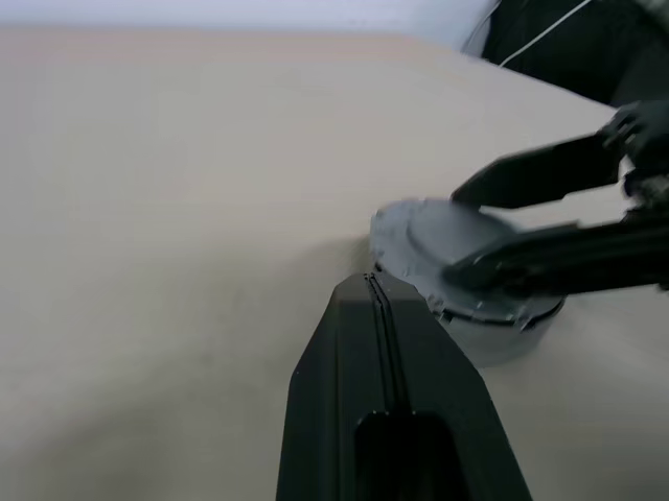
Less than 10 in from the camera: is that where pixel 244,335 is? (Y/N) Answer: Y
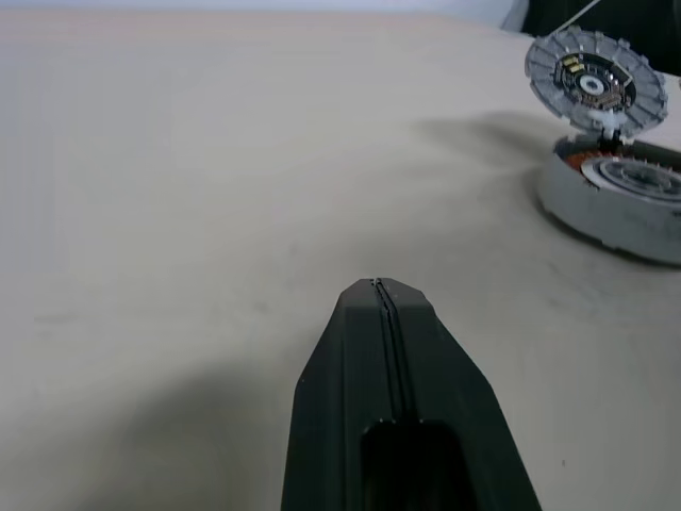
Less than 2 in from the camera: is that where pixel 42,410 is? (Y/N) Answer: N
